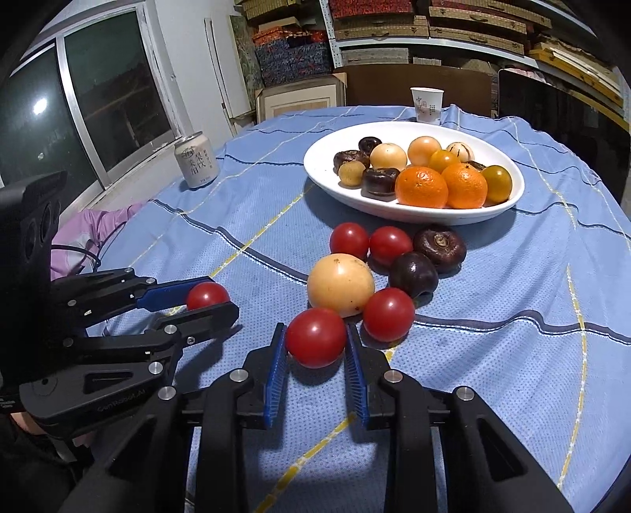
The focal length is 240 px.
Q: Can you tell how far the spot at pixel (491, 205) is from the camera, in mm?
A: About 186 millimeters.
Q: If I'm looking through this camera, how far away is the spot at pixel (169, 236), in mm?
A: About 268 millimeters.
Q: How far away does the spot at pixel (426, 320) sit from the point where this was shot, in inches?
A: About 5.5 inches.
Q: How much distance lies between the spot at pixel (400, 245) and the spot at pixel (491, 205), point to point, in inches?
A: About 5.0 inches.
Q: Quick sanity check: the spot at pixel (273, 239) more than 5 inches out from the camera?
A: Yes.
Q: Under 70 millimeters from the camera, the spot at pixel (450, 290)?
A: No.
